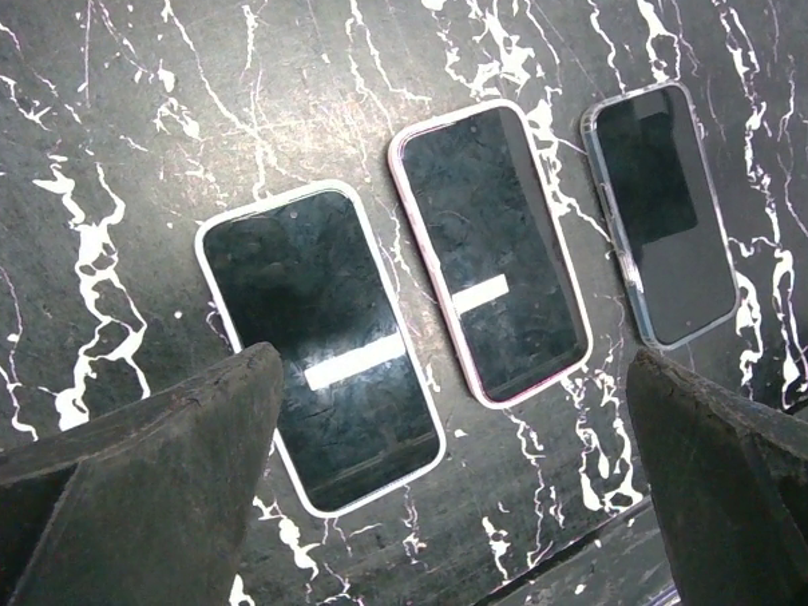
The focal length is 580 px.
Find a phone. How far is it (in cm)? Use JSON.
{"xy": [296, 278], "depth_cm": 26.1}
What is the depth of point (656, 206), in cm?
34.3
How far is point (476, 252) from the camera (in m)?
0.294
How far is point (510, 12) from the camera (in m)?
0.304
